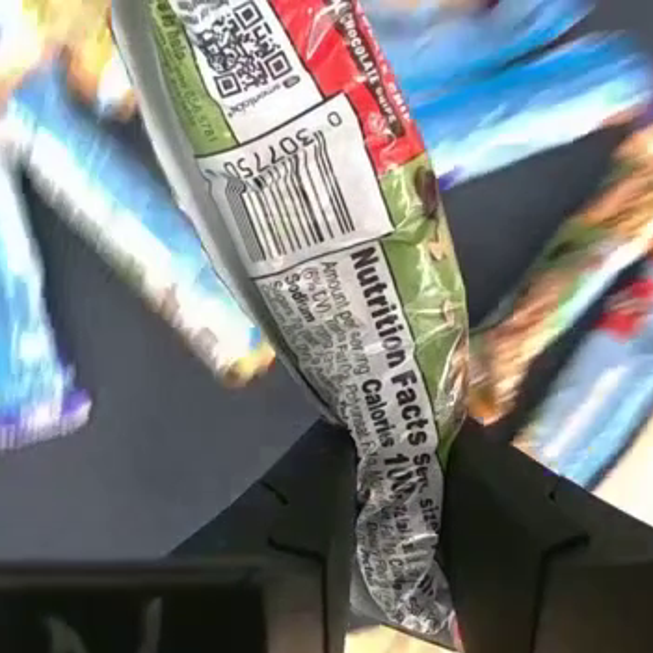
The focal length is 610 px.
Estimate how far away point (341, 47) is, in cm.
7.0
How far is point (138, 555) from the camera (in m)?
0.231
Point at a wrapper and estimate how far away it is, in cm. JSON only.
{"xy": [306, 157], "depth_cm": 7.3}
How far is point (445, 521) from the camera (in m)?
0.092
